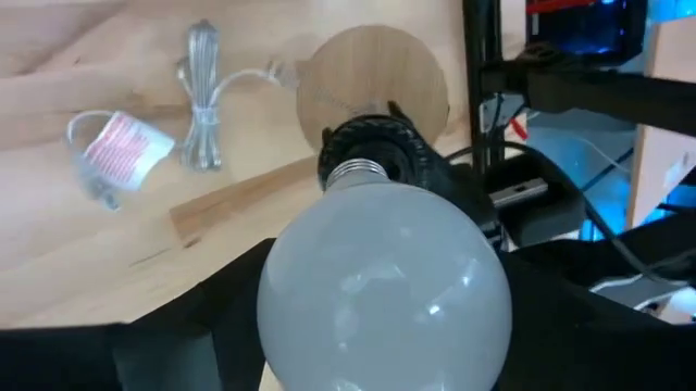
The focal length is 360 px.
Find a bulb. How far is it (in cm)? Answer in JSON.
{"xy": [385, 311], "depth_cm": 7.0}
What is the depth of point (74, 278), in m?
0.317
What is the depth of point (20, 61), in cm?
27.0
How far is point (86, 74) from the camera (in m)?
0.295
